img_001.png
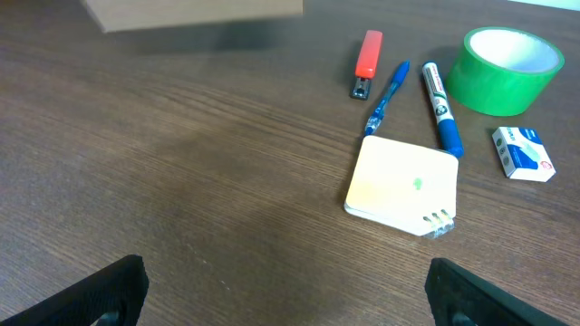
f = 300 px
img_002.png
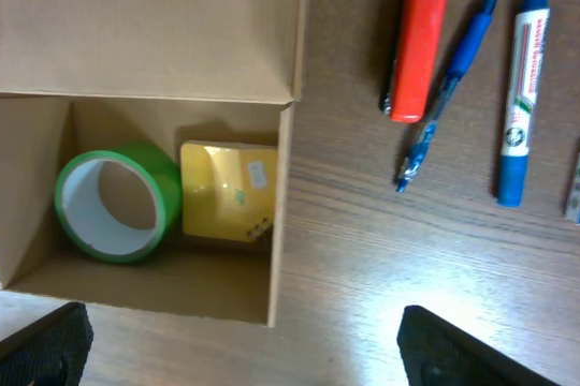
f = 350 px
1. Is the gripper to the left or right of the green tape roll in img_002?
right
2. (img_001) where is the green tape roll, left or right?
right
